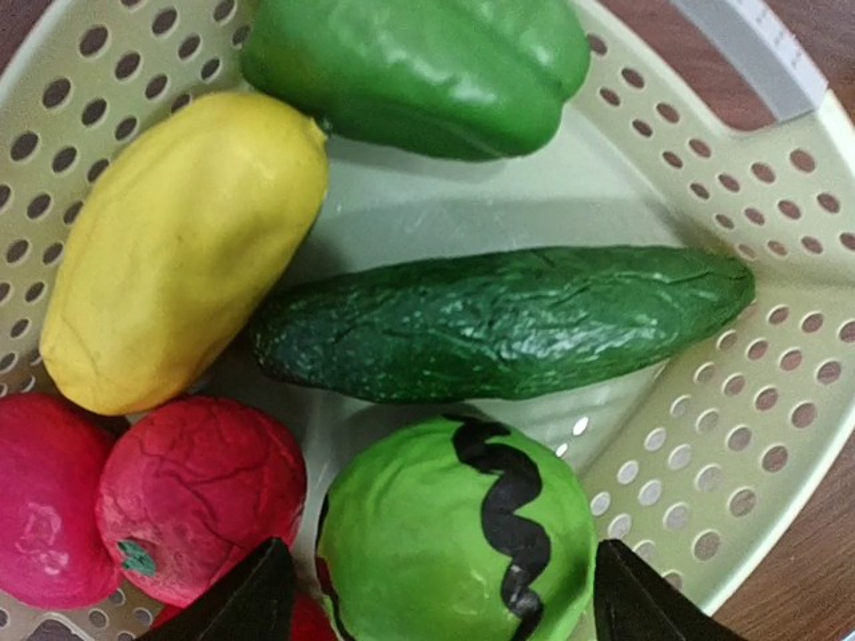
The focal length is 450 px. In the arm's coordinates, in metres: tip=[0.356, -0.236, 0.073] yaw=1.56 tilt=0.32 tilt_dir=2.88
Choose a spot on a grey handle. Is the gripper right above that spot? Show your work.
Grey handle: pixel (743, 27)
Going straight down, the gripper lands at: (443, 566)
Offset right in the picture ~ 0.065 m
Offset up in the picture ~ 0.123 m
Picture right, in the arm's axes = (cos(yaw), sin(yaw)) = (cos(1.56), sin(1.56)) = (0.011, 1.000)
Picture up, in the arm's axes = (-sin(yaw), cos(yaw)) = (-1.000, 0.011)
Move = offset right * picture right + offset up * picture up = 0.065 * (0.011, 1.000) + 0.123 * (-1.000, 0.011) = (-0.122, 0.066) m
New position = tip + move = (0.356, -0.236) + (-0.122, 0.066) = (0.234, -0.170) m
Length of the move = sqrt((-0.122)**2 + 0.066**2) = 0.139 m
Lined up (within 0.02 m)? 0.139 >= 0.02, so no
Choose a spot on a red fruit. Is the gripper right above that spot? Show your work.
Red fruit: pixel (203, 481)
Going straight down, the gripper lands at: (443, 566)
Offset right in the picture ~ -0.058 m
Offset up in the picture ~ 0.015 m
Picture right, in the arm's axes = (cos(yaw), sin(yaw)) = (cos(1.56), sin(1.56)) = (0.011, 1.000)
Picture up, in the arm's axes = (-sin(yaw), cos(yaw)) = (-1.000, 0.011)
Move = offset right * picture right + offset up * picture up = -0.058 * (0.011, 1.000) + 0.015 * (-1.000, 0.011) = (-0.016, -0.058) m
New position = tip + move = (0.356, -0.236) + (-0.016, -0.058) = (0.340, -0.294) m
Length of the move = sqrt((-0.016)**2 + (-0.058)**2) = 0.060 m
Lined up (within 0.02 m)? 0.060 >= 0.02, so no
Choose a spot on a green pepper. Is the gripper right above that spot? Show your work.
Green pepper: pixel (441, 79)
Going straight down, the gripper lands at: (443, 566)
Offset right in the picture ~ 0.000 m
Offset up in the picture ~ 0.108 m
Picture right, in the arm's axes = (cos(yaw), sin(yaw)) = (cos(1.56), sin(1.56)) = (0.011, 1.000)
Picture up, in the arm's axes = (-sin(yaw), cos(yaw)) = (-1.000, 0.011)
Move = offset right * picture right + offset up * picture up = 0.000 * (0.011, 1.000) + 0.108 * (-1.000, 0.011) = (-0.108, 0.001) m
New position = tip + move = (0.356, -0.236) + (-0.108, 0.001) = (0.248, -0.235) m
Length of the move = sqrt((-0.108)**2 + 0.001**2) = 0.108 m
Lined up (within 0.02 m)? 0.108 >= 0.02, so no
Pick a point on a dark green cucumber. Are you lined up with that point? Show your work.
Dark green cucumber: pixel (527, 323)
Going straight down, the gripper lands at: (443, 566)
Offset right in the picture ~ 0.022 m
Offset up in the picture ~ 0.053 m
Picture right, in the arm's axes = (cos(yaw), sin(yaw)) = (cos(1.56), sin(1.56)) = (0.011, 1.000)
Picture up, in the arm's axes = (-sin(yaw), cos(yaw)) = (-1.000, 0.011)
Move = offset right * picture right + offset up * picture up = 0.022 * (0.011, 1.000) + 0.053 * (-1.000, 0.011) = (-0.053, 0.023) m
New position = tip + move = (0.356, -0.236) + (-0.053, 0.023) = (0.303, -0.213) m
Length of the move = sqrt((-0.053)**2 + 0.023**2) = 0.058 m
Lined up (within 0.02 m)? 0.058 >= 0.02, so no
